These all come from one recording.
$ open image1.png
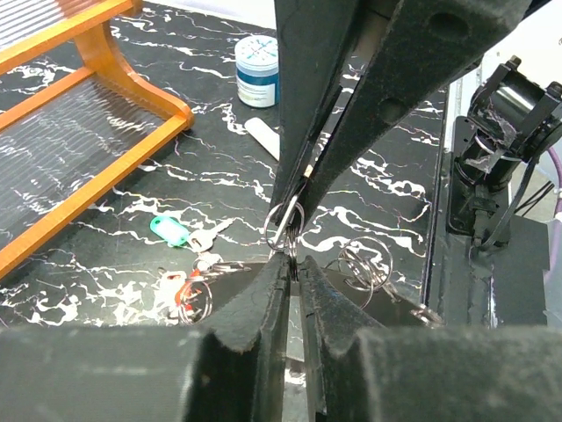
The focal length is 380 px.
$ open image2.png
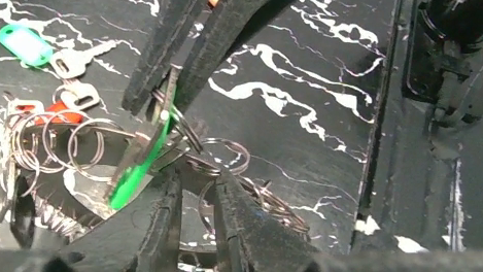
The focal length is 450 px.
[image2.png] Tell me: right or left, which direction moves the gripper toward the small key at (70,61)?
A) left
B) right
A

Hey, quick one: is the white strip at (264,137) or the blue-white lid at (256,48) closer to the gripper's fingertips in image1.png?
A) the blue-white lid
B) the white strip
B

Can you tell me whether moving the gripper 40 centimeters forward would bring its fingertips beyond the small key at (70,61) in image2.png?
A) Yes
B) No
A

